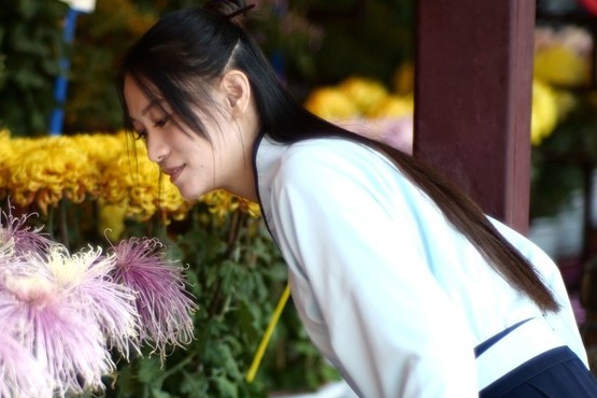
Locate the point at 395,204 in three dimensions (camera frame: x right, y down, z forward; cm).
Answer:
(11, 1, 161)

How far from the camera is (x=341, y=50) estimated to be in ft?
16.7

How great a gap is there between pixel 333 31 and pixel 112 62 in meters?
1.92

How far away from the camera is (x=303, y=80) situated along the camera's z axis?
15.7 ft

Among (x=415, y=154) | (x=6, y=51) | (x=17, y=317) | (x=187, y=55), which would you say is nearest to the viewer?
(x=17, y=317)

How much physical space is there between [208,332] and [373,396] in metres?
0.90

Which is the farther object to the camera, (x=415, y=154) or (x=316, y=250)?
(x=415, y=154)

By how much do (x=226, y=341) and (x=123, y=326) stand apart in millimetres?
967

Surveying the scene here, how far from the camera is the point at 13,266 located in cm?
150

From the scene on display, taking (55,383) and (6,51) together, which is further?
(6,51)

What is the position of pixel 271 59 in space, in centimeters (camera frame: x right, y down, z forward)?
(-8, -40, 402)

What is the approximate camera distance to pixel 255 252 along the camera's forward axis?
2.60 m

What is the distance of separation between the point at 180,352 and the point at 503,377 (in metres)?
0.85

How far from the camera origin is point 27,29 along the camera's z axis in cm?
304

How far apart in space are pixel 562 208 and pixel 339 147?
158 inches

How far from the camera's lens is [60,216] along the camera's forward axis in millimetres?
2374

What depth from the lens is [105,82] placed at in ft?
10.7

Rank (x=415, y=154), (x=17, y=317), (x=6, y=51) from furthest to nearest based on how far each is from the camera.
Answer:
(x=6, y=51) > (x=415, y=154) > (x=17, y=317)

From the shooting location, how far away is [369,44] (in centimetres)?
513

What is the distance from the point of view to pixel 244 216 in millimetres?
2517

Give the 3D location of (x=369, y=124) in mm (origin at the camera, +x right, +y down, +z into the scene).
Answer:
(177, -187, 3496)

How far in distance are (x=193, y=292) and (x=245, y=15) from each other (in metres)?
0.45

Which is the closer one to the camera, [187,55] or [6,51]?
[187,55]
